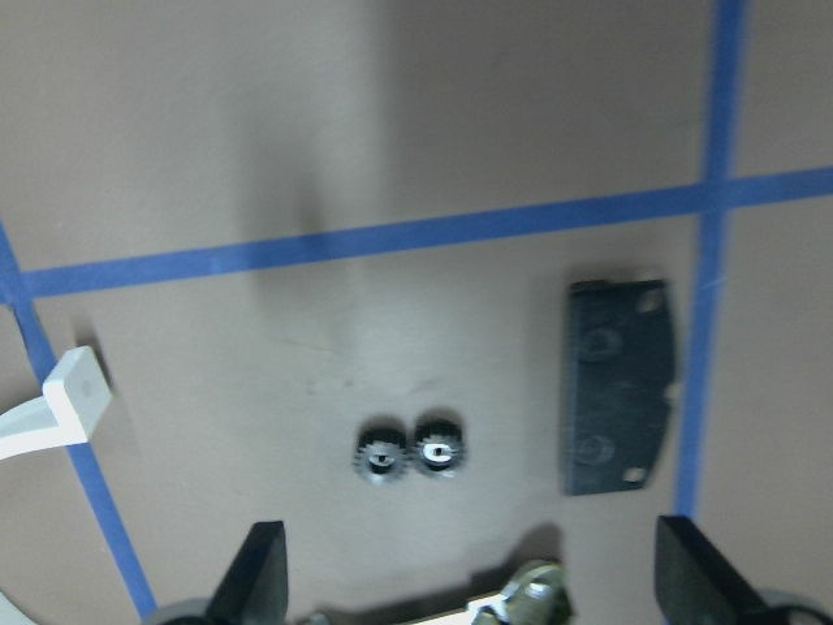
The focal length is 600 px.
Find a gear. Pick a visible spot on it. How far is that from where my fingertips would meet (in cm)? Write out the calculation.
Where the fingertips would meet: pixel (466, 531), depth: about 16.0 cm
Gear: pixel (380, 461), depth: about 24.0 cm
Forward = object depth - fingertip depth = 24.0 - 16.0 = 8.0 cm
Right of the fingertips: about -2.8 cm
Down from the fingertips: about 0.1 cm
Total distance = sqrt(forward^2 + right^2 + down^2) = sqrt(8.0^2 + (-2.8)^2 + 0.1^2) = 8.5 cm
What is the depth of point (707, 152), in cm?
19.9
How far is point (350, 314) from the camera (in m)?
0.218
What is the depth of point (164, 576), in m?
0.265
